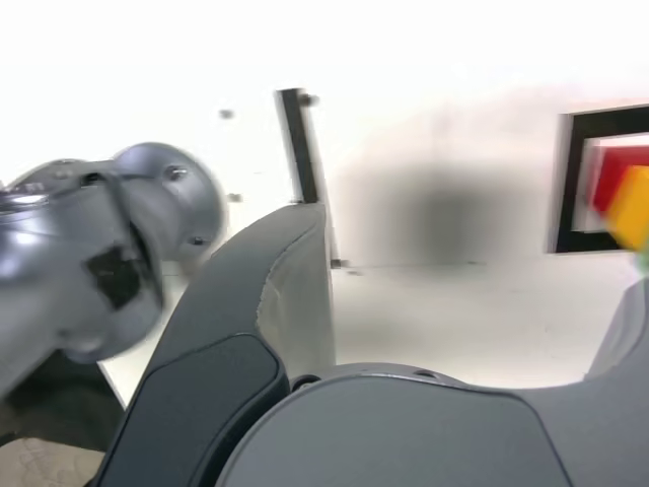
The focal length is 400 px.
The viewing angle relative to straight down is 31°.
